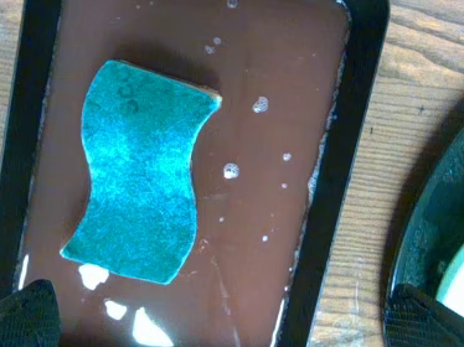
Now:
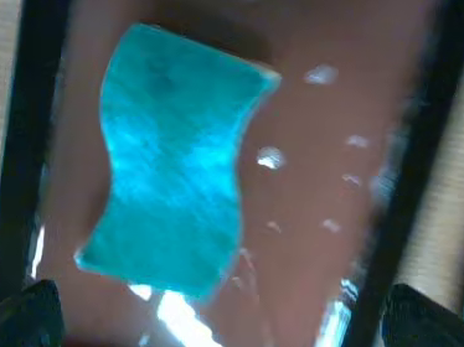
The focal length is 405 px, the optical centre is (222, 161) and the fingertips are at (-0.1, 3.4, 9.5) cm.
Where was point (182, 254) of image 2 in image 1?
[151, 247]
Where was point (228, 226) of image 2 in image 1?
[189, 222]
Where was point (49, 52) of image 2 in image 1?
[38, 82]
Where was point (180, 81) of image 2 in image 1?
[145, 104]
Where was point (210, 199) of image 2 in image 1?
[173, 200]
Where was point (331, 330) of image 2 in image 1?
[282, 311]
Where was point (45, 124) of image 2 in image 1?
[35, 141]
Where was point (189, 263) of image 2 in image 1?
[156, 254]
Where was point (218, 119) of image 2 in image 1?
[178, 134]
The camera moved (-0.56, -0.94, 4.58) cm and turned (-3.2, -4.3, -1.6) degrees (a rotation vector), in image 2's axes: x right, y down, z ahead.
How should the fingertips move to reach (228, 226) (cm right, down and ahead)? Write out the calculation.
Same point in image 1: (189, 222)
Lens distortion: small
Without the rotation = (189, 222) rotated by (3.2, 4.3, 1.6) degrees = (218, 198)
Disparity in y = 198 - 226 = -28 px
Pixels from centre = 198 - 161 = 37 px
Depth = (focal length · move down - pixels from centre · move ahead) / disparity = (405 · (-0.94) - 37 · 4.58) / (-28) = (-380.7 - 169.46) / (-28) = -550.16 / (-28) = 19.6 cm
Right of the camera = (x - centre x) · depth / focal length = (228 - 222) · 19.6 / 405 = 0.3 cm
Down from the camera = (y - centre y) · depth / focal length = (226 - 161) · 19.6 / 405 = 3.1 cm
From the fingertips = (right, down, depth) - fingertips = (0.3, 3.1, 19.6) - (-0.1, 3.4, 9.5) = (0.4, -0.3, 10.1) cm
Between the fingers? no
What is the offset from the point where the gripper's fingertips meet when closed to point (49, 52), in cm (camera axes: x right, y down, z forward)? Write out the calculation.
Same point in image 1: (38, 82)
Lens distortion: small
Without the rotation = (38, 82) rotated by (3.2, 4.3, 1.6) degrees = (74, 56)
Disparity in x = 74 - 49 = 25 px
Pixels from centre = 74 - 222 = -148 px
Depth = (focal length · move right - pixels from centre · move ahead) / disparity = (405 · (-0.56) - (-148) · 4.58) / 25 = (-226.8 - (-677.84)) / 25 = 451.04 / 25 = 18.0 cm
Right of the camera = (x - centre x) · depth / focal length = (49 - 222) · 18.0 / 405 = -7.7 cm
Down from the camera = (y - centre y) · depth / focal length = (52 - 161) · 18.0 / 405 = -4.8 cm
From the fingertips = (right, down, depth) - fingertips = (-7.7, -4.8, 18.0) - (-0.1, 3.4, 9.5) = (-7.6, -8.2, 8.5) cm
Between the fingers? no
